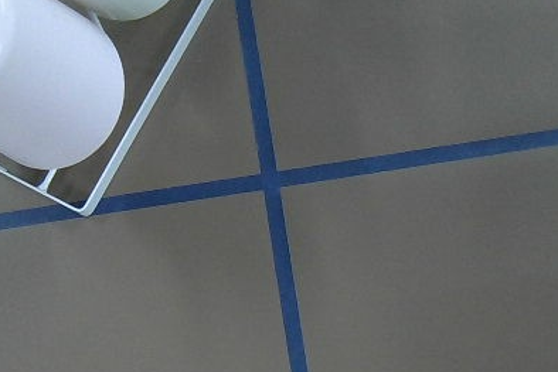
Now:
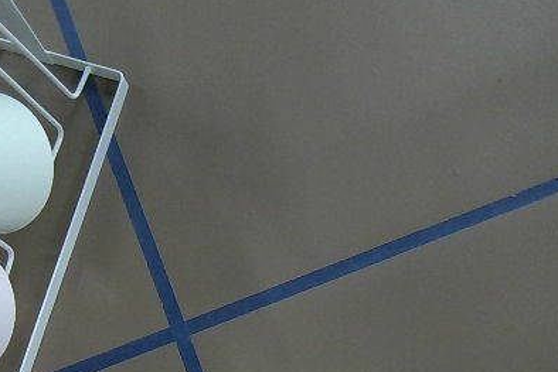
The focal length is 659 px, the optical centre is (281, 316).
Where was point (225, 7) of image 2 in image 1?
out of view
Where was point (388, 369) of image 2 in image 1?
[477, 268]
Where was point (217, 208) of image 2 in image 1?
[336, 58]
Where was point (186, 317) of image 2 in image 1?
[279, 167]
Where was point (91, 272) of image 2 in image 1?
[189, 97]
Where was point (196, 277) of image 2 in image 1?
[298, 127]
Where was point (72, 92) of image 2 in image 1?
out of view
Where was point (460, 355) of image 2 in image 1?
[555, 270]
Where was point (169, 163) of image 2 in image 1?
out of view
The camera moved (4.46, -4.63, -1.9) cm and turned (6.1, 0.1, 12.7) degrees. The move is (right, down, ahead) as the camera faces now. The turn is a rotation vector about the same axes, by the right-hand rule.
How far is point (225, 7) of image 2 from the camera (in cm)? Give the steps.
Match in image 1: out of view, so can't triangulate
Depth by eye ≈ 45.3 cm
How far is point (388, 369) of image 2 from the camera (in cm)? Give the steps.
Match in image 1: (477, 268)
Lens distortion: small
Corrected for the turn = (477, 268) rotated by (-6.1, -0.1, -12.7) degrees = (467, 296)
Disparity in x = 467 − 388 = 79 px
Pixels from centre = 467 − 281 = 186 px
Depth = (focal length × move right − pixels from centre × move ahead) ÷ disparity = (659 × 4.46 − 186 × (-1.9)) ÷ 79 = (2939.14 − (-353.4)) ÷ 79 = 3292.54 ÷ 79 = 41.7 cm
